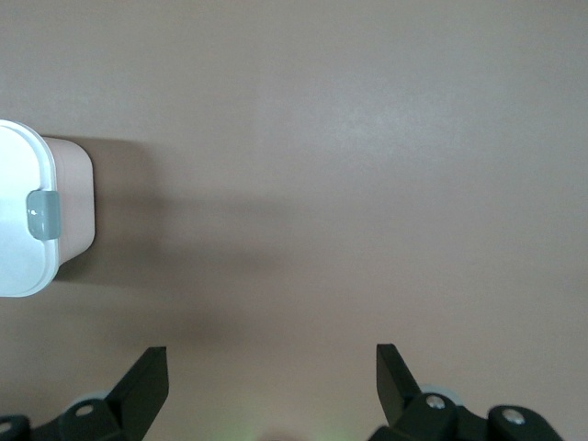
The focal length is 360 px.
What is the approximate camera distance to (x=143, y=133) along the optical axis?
0.59 m

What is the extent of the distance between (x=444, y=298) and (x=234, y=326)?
37.7cm

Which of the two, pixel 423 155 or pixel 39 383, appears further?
pixel 39 383

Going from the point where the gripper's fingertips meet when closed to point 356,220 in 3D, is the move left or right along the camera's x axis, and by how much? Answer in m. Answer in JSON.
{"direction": "right", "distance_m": 0.114}

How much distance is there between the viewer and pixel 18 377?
690 millimetres

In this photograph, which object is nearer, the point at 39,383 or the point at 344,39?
the point at 344,39

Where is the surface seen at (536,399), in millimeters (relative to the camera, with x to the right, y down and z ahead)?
(439, 325, 645)

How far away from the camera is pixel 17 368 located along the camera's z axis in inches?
27.05

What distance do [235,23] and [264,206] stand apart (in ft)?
0.96

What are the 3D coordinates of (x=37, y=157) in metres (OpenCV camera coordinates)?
(-0.334, -0.083, 0.454)

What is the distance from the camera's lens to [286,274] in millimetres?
626

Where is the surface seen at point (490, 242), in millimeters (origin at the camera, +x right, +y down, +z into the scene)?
(328, 34, 598)

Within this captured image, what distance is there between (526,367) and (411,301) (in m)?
0.25

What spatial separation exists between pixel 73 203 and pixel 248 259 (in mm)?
286

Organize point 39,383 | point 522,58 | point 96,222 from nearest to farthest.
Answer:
1. point 522,58
2. point 96,222
3. point 39,383

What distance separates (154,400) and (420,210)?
0.53 m

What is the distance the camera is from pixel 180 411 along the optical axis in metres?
0.69

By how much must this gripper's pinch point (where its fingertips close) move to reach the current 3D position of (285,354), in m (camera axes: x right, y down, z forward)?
(-0.009, 0.184, 0.490)

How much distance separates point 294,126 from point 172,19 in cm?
25.6

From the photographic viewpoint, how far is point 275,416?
2.226ft

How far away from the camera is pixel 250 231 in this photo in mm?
615

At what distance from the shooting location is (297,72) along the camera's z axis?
1.854 ft

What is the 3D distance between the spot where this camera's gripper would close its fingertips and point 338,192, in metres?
0.45

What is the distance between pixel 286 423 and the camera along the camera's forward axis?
68.0cm

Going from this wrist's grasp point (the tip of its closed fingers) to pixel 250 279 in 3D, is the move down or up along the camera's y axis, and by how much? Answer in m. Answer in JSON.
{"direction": "down", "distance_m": 0.043}

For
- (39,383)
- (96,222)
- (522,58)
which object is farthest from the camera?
(39,383)

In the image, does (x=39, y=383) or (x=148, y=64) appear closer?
(x=148, y=64)
